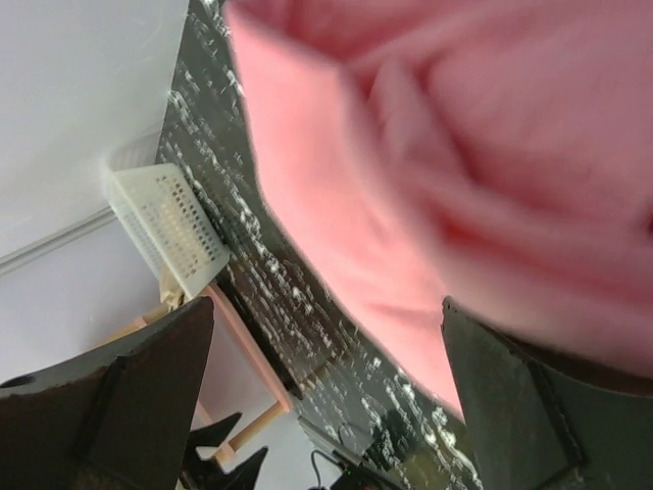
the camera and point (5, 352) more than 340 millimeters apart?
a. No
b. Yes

b

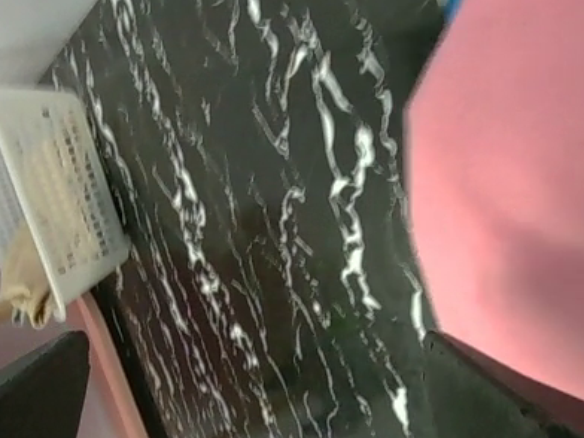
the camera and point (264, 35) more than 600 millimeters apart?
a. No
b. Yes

a

